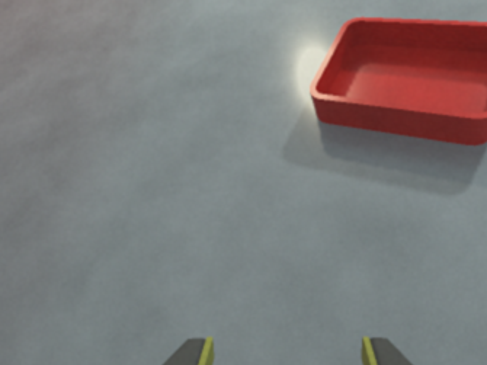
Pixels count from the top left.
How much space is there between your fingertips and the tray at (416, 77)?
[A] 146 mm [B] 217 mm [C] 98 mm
[B] 217 mm
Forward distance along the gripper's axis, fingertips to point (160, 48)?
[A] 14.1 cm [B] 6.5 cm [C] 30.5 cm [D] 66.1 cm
[C] 30.5 cm
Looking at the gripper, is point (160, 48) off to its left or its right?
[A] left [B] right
[A] left
